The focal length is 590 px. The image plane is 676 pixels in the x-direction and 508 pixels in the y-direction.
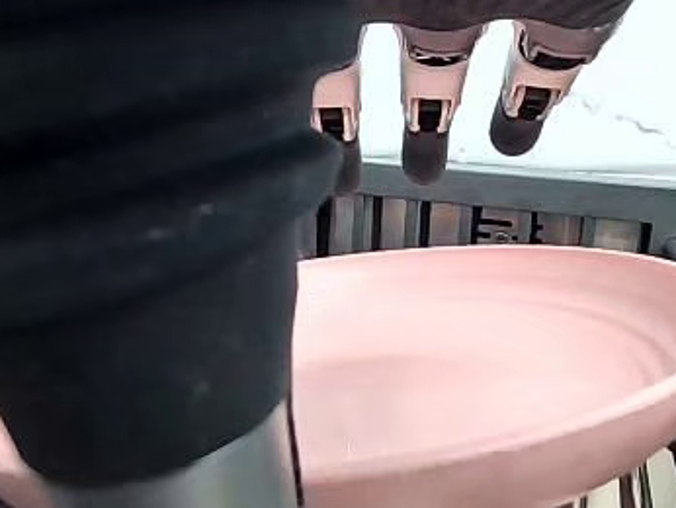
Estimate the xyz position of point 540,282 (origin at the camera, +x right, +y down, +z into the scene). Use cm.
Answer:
(8.0, 1.1, 23.2)

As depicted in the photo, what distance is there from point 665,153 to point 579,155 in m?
0.058

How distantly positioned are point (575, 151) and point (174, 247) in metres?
0.446

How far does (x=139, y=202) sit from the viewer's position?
0.049m

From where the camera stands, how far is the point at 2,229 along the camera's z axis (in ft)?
0.149

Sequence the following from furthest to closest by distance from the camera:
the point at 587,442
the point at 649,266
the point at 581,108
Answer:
the point at 581,108 > the point at 649,266 > the point at 587,442

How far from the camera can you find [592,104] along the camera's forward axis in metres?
0.432

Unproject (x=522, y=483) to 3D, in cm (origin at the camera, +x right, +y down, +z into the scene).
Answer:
(2.9, 3.5, 9.1)

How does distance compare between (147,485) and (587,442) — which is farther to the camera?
(587,442)

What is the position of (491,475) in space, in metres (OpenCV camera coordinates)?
(0.023, 0.033, 0.088)

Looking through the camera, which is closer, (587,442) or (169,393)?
(169,393)

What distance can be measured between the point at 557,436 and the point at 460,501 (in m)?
0.019

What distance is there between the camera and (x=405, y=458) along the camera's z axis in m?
0.084

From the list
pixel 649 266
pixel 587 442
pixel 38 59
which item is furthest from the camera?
pixel 649 266

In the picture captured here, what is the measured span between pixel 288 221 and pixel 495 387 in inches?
6.27

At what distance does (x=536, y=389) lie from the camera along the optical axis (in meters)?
0.187

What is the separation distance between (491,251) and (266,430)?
0.207 m

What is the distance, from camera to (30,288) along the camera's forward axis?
0.150 feet

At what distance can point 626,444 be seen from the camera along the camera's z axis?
9.8 centimetres

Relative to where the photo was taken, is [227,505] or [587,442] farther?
[587,442]

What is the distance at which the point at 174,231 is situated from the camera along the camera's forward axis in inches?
1.96

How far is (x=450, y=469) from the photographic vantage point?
3.37 inches
